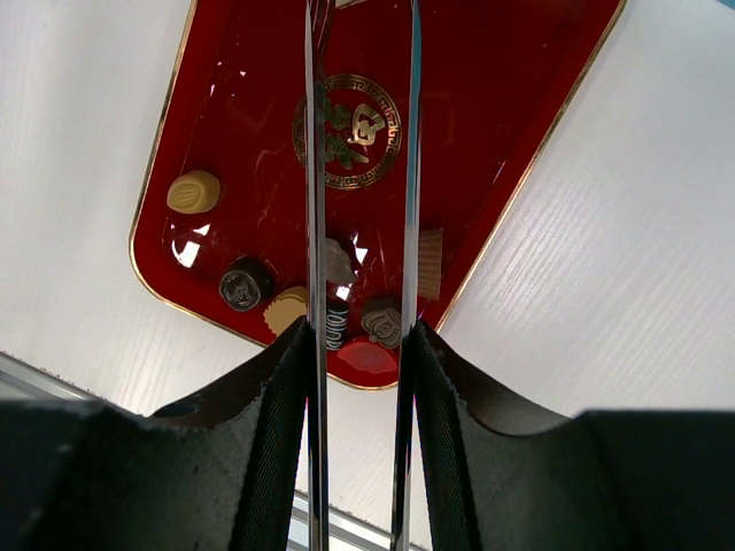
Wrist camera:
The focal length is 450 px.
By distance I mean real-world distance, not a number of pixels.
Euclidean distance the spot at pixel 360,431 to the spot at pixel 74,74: 26cm.
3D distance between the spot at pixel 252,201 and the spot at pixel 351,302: 8cm.
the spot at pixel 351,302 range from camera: 25cm.
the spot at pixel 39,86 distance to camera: 23cm.
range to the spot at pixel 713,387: 25cm.
